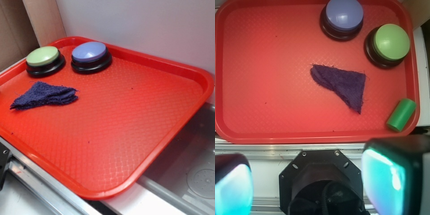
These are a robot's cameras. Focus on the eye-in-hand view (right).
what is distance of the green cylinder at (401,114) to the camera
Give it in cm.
Around 27.4 cm
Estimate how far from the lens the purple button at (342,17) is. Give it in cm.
Around 26.5 cm
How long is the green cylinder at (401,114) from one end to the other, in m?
Around 0.067 m
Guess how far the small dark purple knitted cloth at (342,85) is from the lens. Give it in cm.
Around 28.0 cm
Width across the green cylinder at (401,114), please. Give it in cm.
Around 3.3 cm
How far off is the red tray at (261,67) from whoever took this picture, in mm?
Around 293 mm
